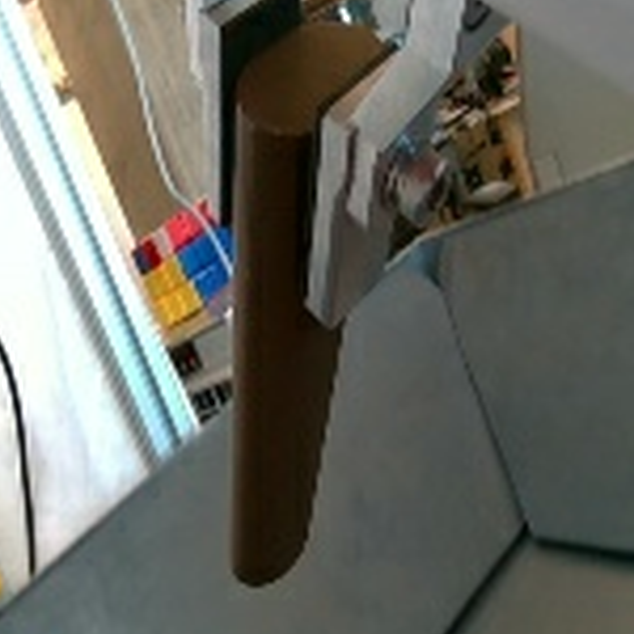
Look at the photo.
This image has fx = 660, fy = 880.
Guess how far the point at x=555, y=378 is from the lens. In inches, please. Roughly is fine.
19 in
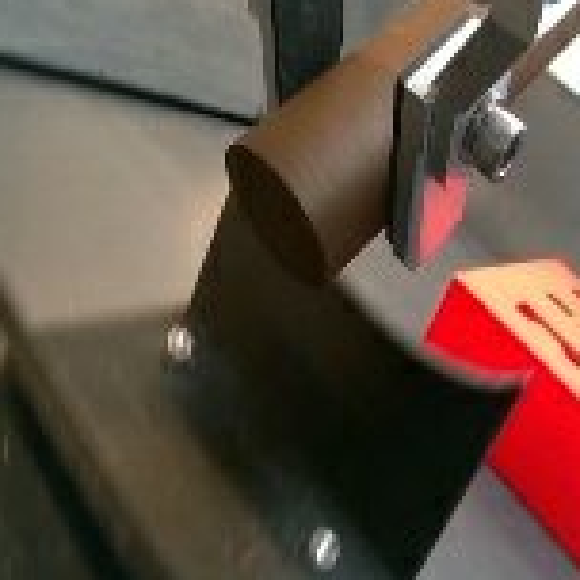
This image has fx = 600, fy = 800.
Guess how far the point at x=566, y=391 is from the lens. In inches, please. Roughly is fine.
11 in
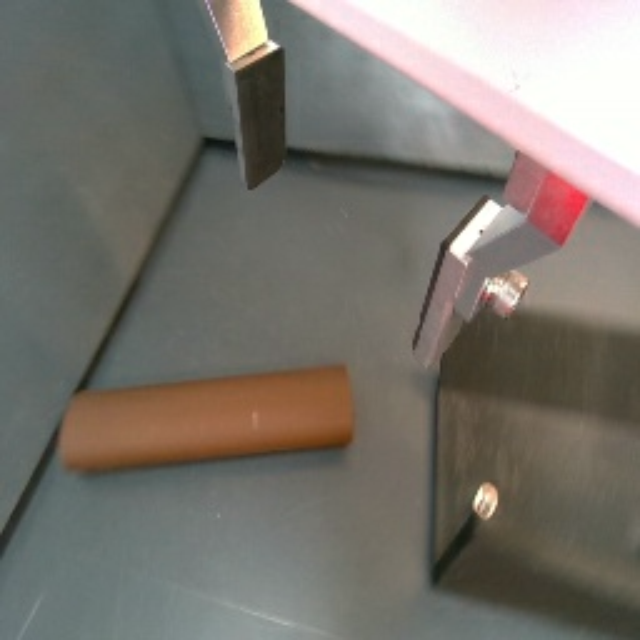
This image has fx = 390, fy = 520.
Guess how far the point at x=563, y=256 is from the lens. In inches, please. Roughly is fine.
11 in
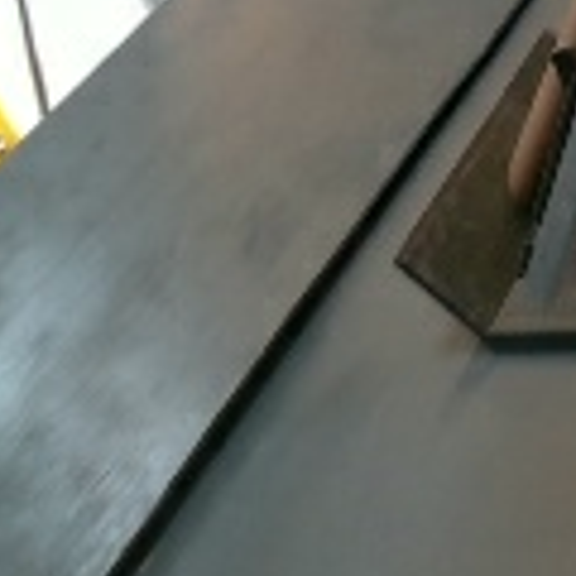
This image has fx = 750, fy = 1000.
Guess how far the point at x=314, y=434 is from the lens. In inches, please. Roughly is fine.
13 in
